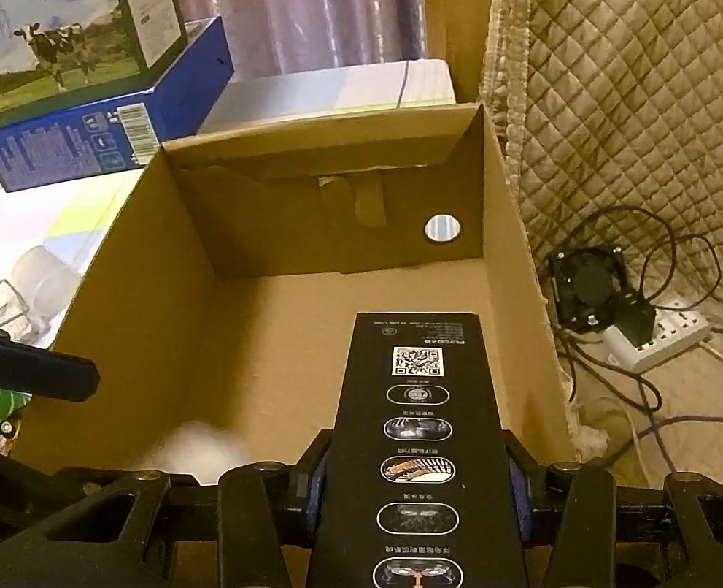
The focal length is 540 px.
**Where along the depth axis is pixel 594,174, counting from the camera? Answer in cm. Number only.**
64.7

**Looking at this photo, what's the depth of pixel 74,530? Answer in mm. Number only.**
70

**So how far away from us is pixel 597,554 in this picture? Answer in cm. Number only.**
6.3

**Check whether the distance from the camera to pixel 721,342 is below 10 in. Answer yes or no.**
no

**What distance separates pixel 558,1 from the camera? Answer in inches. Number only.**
20.3

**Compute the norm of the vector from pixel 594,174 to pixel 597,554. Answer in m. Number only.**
0.670

